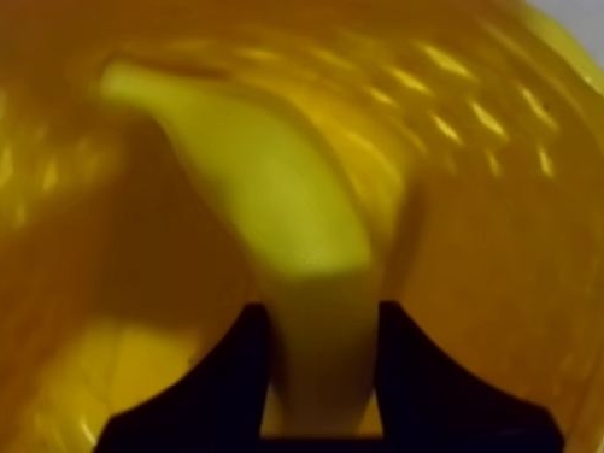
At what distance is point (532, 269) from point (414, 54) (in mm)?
75

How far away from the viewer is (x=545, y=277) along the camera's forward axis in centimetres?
12.8

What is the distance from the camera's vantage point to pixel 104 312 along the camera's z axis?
0.601ft

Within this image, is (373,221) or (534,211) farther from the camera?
(373,221)

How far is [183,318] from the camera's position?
0.189 meters

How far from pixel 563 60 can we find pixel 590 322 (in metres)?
0.070

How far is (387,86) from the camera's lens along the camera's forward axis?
0.469 ft

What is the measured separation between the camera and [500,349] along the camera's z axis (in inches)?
5.49

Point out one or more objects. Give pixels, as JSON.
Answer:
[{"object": "banana", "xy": [282, 217]}]

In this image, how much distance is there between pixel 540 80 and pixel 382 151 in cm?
8.5

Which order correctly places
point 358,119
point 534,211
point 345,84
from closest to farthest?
1. point 534,211
2. point 345,84
3. point 358,119

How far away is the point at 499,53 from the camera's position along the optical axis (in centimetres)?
10.2

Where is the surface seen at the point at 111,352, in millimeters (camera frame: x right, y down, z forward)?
(-83, 55, 186)

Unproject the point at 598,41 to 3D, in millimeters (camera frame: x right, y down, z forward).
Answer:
(164, -104, 206)

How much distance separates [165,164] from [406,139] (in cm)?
9.4

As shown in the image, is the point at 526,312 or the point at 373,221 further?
the point at 373,221

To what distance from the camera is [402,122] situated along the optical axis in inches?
6.45

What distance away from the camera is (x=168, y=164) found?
0.178 m
